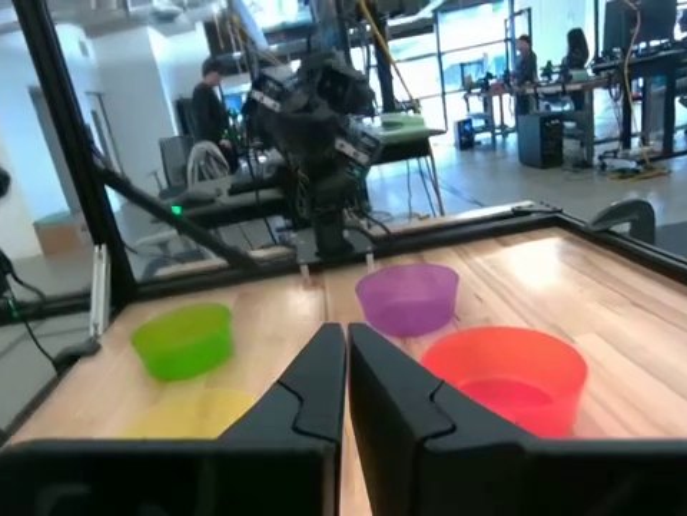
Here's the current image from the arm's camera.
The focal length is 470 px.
The TCP reaches the green bowl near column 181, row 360 after a tool-frame translation of 15 cm to the left, 22 cm down and 34 cm forward.
